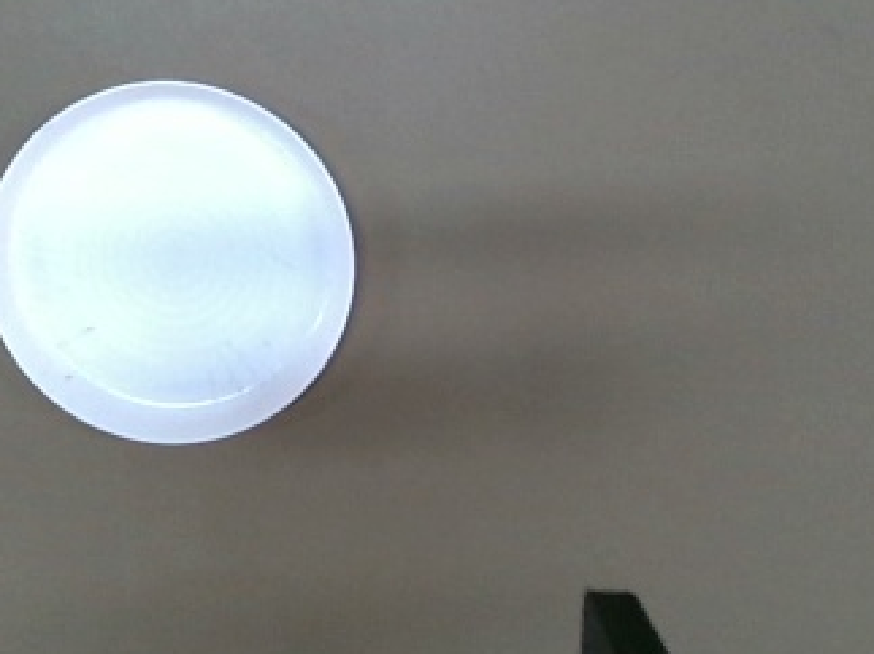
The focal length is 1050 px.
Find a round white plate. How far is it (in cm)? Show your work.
Location: (169, 231)
Opposite edges: (169, 82), (169, 441)
Size in pixels = 441 − 82 = 359 px
Actual size ≈ 18.4 cm
Distance = focal length × actual size / size in pixels = 1050 × 18.4 / 359 = 53.8 cm
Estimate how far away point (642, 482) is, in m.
0.56
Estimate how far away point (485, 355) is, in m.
0.55
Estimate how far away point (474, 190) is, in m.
0.54
